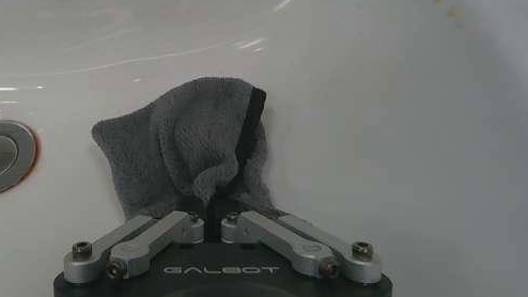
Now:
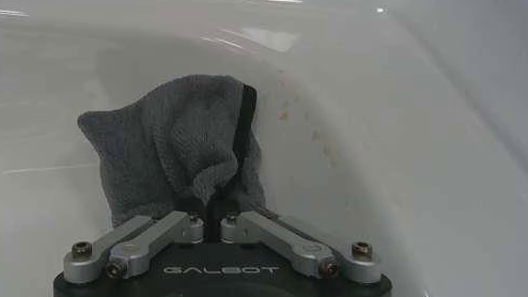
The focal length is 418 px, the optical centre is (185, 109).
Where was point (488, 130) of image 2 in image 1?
out of view
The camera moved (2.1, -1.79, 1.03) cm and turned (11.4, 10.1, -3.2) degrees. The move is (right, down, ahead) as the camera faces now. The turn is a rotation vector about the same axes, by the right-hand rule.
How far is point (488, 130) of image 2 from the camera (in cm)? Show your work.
Same point in image 1: out of view, so can't triangulate
Depth by eye: about 22.2 cm
